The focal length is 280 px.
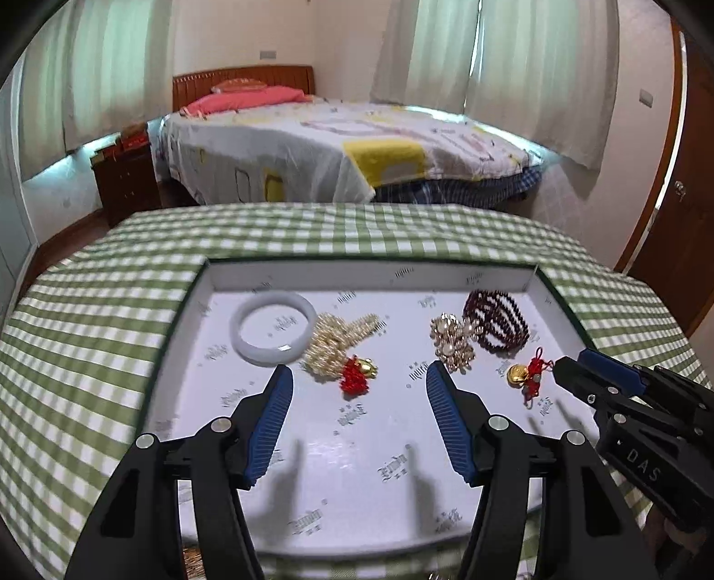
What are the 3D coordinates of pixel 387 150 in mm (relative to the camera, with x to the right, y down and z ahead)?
(57, -270, 490)

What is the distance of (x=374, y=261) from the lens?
239 mm

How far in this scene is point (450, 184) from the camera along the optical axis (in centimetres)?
67.6

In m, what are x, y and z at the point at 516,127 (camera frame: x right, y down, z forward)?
(0.894, -0.930, 1.193)

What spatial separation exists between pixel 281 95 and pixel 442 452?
223.8 cm

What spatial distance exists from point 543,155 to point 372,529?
180.9 centimetres

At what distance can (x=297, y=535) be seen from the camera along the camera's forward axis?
0.102 m

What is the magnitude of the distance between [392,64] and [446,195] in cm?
161.4

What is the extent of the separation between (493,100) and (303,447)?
5.954ft

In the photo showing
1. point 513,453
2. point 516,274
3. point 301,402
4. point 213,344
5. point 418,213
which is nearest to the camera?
point 513,453

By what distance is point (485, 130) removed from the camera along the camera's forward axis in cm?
137.1

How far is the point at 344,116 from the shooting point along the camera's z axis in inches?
34.05

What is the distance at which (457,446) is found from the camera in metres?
0.076

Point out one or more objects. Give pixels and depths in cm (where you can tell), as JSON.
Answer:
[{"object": "gold pearl brooch", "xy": [452, 341], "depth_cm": 20.2}, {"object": "green checked cloth", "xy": [97, 323]}, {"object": "shallow white cardboard tray", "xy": [537, 286], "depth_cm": 25.3}, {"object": "wooden door", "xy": [690, 200]}, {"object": "small red knot charm", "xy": [357, 375], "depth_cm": 17.3}, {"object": "dark red bead bracelet", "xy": [498, 320]}]

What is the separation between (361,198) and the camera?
457 millimetres

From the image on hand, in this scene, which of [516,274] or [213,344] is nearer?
[213,344]

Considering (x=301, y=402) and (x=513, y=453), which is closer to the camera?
(x=513, y=453)

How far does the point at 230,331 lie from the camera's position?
0.647 feet
